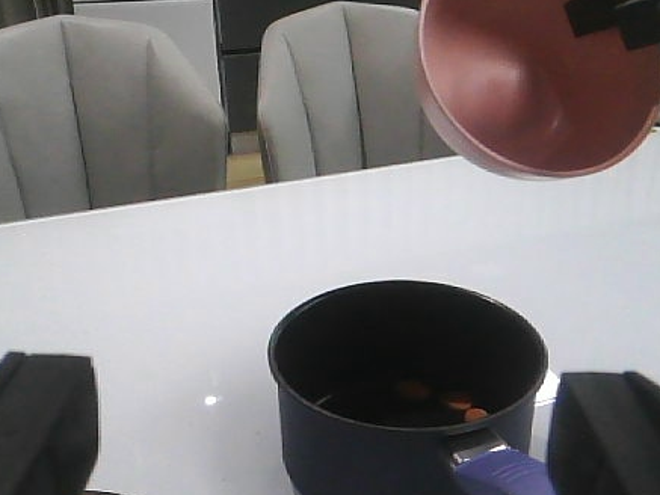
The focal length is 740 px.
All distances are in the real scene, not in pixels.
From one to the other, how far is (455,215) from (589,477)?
2.582 feet

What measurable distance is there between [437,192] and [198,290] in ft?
1.174

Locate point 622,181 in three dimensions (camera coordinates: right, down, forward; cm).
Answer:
(37.3, -8.4, 94.7)

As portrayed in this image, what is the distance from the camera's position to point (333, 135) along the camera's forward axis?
143.3 cm

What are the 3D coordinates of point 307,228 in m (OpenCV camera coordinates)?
(-0.026, -0.021, 0.839)

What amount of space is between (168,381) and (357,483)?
21.8 centimetres

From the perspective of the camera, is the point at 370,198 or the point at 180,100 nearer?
the point at 370,198

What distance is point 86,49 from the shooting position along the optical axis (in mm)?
1320

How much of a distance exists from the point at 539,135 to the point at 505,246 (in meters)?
0.384

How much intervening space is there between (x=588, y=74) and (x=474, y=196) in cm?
51.7

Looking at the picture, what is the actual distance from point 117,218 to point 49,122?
1.681 ft

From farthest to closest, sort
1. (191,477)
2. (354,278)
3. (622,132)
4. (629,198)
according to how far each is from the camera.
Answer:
(629,198), (354,278), (191,477), (622,132)

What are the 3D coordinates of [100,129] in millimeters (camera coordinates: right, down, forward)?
(-412, -213, 1332)

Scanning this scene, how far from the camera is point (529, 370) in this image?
1.461 feet

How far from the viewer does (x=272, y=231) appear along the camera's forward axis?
83.3cm

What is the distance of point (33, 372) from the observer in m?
0.093

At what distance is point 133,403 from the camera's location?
1.804ft

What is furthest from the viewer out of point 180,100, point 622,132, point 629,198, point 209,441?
point 180,100

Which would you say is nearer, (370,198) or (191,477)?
(191,477)

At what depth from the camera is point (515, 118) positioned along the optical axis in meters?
0.410

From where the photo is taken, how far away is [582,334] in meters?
0.622

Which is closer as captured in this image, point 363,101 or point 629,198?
point 629,198

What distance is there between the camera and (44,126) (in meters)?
1.292
